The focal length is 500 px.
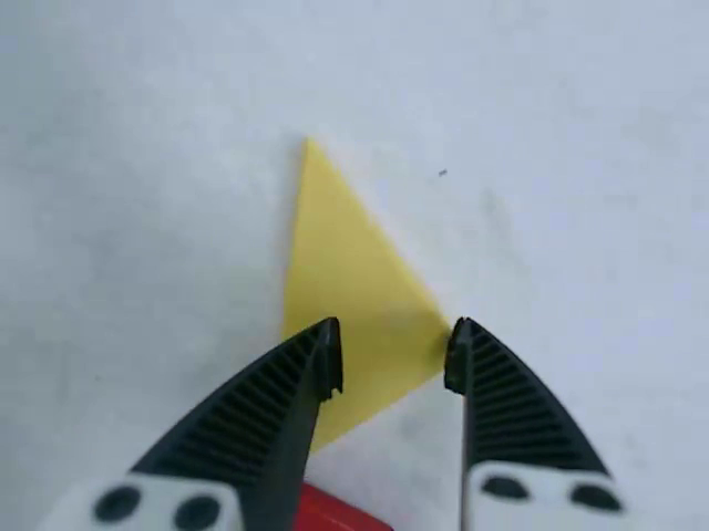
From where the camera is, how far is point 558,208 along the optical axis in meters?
0.123

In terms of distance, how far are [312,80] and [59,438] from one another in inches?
5.08

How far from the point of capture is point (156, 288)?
5.31 inches

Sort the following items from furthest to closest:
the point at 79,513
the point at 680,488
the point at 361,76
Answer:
the point at 680,488
the point at 361,76
the point at 79,513

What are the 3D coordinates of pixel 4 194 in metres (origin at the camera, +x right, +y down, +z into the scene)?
(-0.094, -0.019, 0.130)

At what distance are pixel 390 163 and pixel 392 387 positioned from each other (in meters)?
0.061

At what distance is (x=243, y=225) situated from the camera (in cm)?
12.9

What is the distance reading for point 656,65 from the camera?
114 millimetres

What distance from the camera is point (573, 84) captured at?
0.116 meters

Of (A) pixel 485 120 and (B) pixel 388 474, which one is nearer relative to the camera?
(A) pixel 485 120

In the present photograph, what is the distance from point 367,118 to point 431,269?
41 millimetres

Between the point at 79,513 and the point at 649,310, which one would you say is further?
the point at 649,310

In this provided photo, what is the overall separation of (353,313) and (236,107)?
59 mm

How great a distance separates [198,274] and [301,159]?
0.137ft

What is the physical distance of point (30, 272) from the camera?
0.446ft

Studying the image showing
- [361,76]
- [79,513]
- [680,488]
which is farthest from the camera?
[680,488]

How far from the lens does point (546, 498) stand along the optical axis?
0.074 metres

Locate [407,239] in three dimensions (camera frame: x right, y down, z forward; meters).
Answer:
(0.010, -0.007, 0.127)

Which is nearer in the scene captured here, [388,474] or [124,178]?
[124,178]

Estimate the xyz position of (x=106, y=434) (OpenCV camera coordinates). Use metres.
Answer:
(-0.077, 0.050, 0.149)

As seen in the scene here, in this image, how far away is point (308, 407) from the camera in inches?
4.35

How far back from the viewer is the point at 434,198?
124 mm
